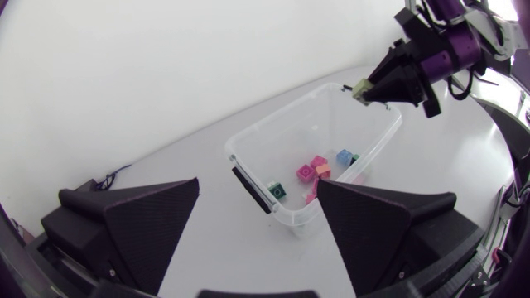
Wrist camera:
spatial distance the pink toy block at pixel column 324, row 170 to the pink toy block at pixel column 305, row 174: 4.4 centimeters
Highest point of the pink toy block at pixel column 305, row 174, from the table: 2.4 centimeters
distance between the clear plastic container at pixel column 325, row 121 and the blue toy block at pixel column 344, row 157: 9.8 centimeters
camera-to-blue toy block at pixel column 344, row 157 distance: 41.1 centimeters
